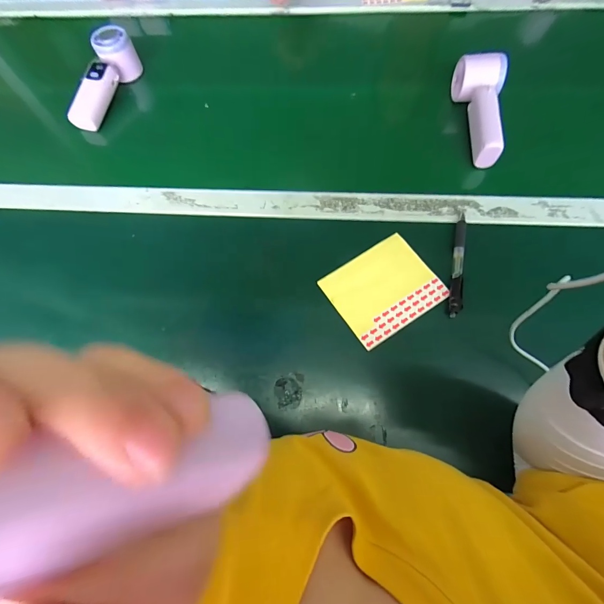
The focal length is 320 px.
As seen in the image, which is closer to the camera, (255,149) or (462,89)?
(462,89)

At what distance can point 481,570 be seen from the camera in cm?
16.9

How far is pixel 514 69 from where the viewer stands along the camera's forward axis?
2.251ft

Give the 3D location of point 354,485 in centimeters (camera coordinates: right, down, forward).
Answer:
(3.7, 12.9, 22.5)

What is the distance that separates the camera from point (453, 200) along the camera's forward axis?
41.9 cm

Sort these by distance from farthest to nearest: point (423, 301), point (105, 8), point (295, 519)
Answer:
1. point (105, 8)
2. point (423, 301)
3. point (295, 519)

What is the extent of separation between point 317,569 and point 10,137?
5.496 ft

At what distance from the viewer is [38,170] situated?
1319 mm

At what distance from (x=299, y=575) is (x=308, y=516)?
0.032 metres

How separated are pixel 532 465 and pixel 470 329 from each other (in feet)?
0.543

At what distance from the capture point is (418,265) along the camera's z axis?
388 mm

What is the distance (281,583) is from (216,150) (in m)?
0.618

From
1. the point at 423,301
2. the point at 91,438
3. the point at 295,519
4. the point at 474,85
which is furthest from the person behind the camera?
the point at 474,85

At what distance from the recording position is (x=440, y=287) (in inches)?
14.75

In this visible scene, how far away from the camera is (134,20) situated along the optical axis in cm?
63.7

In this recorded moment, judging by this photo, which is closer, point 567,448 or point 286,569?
point 286,569

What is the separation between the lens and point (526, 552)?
7.05 inches

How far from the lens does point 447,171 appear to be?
50.3cm

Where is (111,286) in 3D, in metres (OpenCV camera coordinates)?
(-0.414, -0.034, 0.693)

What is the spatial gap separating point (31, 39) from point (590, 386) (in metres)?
1.268

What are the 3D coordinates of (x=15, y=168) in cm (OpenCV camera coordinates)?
(-115.4, -53.6, 128.8)

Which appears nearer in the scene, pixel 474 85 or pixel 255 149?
pixel 474 85

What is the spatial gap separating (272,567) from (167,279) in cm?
67.5
